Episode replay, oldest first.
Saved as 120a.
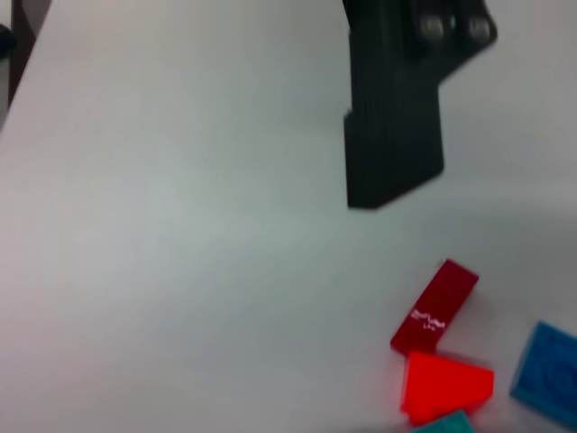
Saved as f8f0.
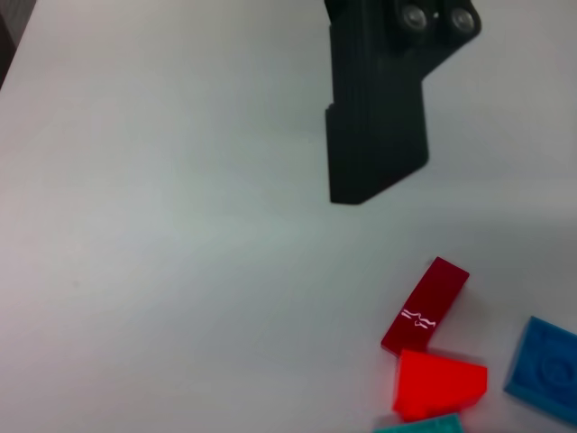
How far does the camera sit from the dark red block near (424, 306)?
Around 22.2 cm
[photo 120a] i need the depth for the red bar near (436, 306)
Around 22.4 cm
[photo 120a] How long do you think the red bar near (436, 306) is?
Around 4.6 cm
